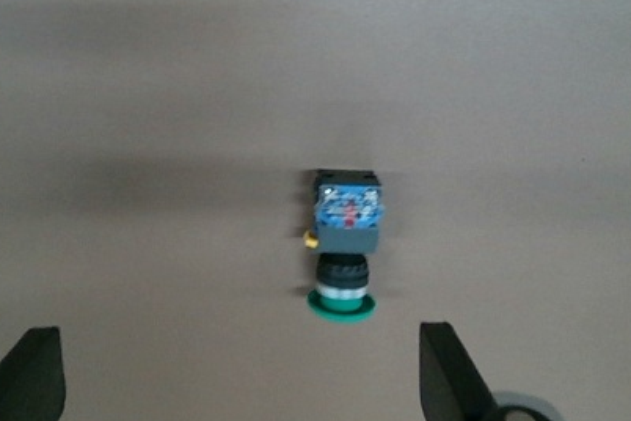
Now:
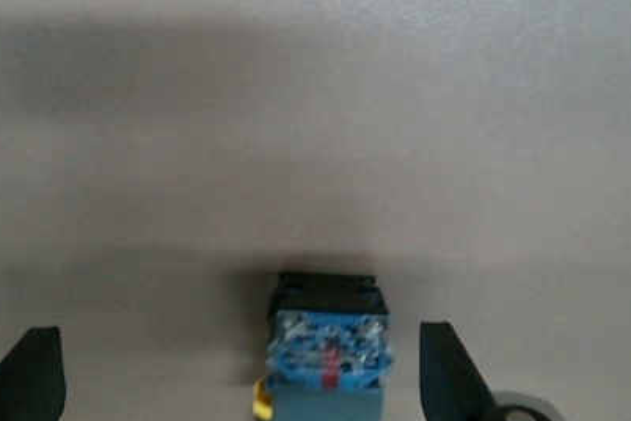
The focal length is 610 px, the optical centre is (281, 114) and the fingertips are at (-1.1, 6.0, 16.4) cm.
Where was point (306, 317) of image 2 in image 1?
[336, 188]
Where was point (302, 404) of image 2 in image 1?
[333, 237]
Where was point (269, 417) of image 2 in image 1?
[315, 245]
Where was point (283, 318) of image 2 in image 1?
[323, 189]
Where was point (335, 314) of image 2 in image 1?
[352, 186]
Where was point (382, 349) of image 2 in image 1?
[377, 205]
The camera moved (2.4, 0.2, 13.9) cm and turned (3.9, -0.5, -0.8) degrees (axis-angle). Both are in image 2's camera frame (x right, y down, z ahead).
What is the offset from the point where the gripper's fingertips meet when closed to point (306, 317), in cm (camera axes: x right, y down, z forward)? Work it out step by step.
Match in image 1: (336, 188)
Lens distortion: small
Corrected for the turn = (336, 188) rotated by (-3.9, 0.5, 0.8) degrees = (341, 231)
Shift in y = 231 - 317 = -86 px
Pixels from centre = 231 - 114 = 117 px
Depth = (focal length · move down - pixels from centre · move ahead) / shift = (610 · 0.2 - 117 · 13.9) / (-86) = (122 - 1626.3) / (-86) = -1504.3 / (-86) = 17.5 cm
Right of the camera = (x - centre x) · depth / focal length = (306 - 281) · 17.5 / 610 = 0.7 cm
Down from the camera = (y - centre y) · depth / focal length = (317 - 114) · 17.5 / 610 = 5.8 cm
From the fingertips = (right, down, depth) - fingertips = (0.7, 5.8, 17.5) - (-1.1, 6.0, 16.4) = (1.8, -0.2, 1.1) cm
Between the fingers? maybe
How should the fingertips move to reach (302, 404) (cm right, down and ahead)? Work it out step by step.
Match in image 1: (333, 237)
Lens distortion: small
Corrected for the turn = (333, 237) rotated by (-3.9, 0.5, 0.8) degrees = (337, 282)
Shift in y = 282 - 404 = -122 px
Pixels from centre = 282 - 114 = 168 px
Depth = (focal length · move down - pixels from centre · move ahead) / shift = (610 · 0.2 - 168 · 13.9) / (-122) = (122 - 2335.2) / (-122) = -2213.2 / (-122) = 18.1 cm
Right of the camera = (x - centre x) · depth / focal length = (302 - 281) · 18.1 / 610 = 0.6 cm
Down from the camera = (y - centre y) · depth / focal length = (404 - 114) · 18.1 / 610 = 8.6 cm
From the fingertips = (right, down, depth) - fingertips = (0.6, 8.6, 18.1) - (-1.1, 6.0, 16.4) = (1.7, 2.6, 1.7) cm
Between the fingers? no
